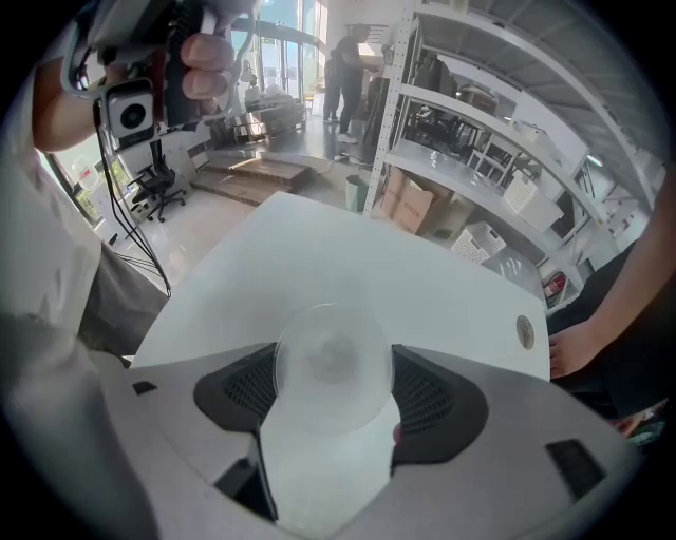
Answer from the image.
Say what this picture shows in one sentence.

A wide-angle view from a gripper shows it holding a round translucent object over a white table in a bright workroom.

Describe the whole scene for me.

A gripper with dark ridged pads holds a round, pale, see-through object above a white table. People stand close by on both sides, and a tall metal shelving unit holding baskets and other items is on the right. Further back there is a bright room with large windows, an office chair and someone standing.

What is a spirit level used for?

It is used to check whether a surface is perfectly horizontal or vertical.

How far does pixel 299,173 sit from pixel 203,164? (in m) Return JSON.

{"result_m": 2.06}

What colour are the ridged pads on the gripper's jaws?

Black

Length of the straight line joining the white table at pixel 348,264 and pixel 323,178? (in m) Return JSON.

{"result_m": 1.72}

